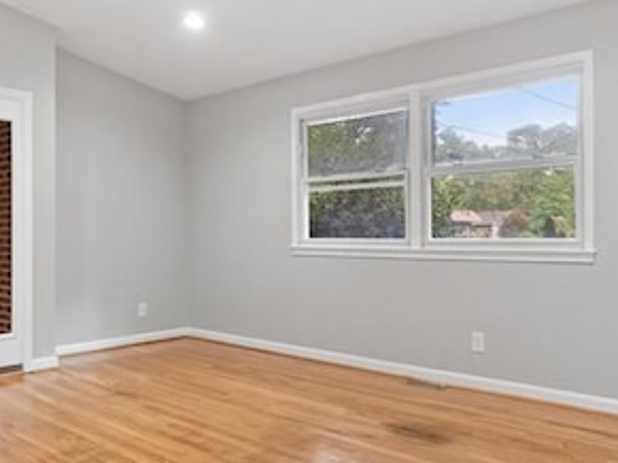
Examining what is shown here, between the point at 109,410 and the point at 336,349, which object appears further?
the point at 336,349

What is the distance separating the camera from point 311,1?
157 inches

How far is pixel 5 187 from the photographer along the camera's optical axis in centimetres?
445

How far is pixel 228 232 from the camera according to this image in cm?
581

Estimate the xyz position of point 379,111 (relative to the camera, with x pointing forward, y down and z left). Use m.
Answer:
(4.78, -1.00, -0.57)

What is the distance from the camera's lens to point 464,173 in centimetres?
428

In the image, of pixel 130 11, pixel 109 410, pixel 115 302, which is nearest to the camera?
pixel 109 410

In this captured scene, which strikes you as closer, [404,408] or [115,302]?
[404,408]

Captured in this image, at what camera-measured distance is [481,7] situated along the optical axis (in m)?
3.82

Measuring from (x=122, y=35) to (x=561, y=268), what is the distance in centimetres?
387

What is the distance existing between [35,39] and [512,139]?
12.6 ft

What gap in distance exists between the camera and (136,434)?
122 inches

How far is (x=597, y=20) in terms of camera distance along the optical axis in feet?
11.8

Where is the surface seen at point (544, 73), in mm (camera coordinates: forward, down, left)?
(3853, -1049, -1552)

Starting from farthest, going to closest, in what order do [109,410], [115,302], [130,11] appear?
[115,302] → [130,11] → [109,410]

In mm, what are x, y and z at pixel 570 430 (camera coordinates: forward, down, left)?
(3244, 1106, -1446)

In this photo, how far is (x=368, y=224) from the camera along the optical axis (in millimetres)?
4863

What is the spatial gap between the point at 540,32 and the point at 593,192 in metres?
1.11

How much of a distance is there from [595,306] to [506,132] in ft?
4.28

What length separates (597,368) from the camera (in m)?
3.58

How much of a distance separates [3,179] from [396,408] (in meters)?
3.46

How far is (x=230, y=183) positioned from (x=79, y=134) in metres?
1.51

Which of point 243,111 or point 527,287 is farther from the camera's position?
point 243,111
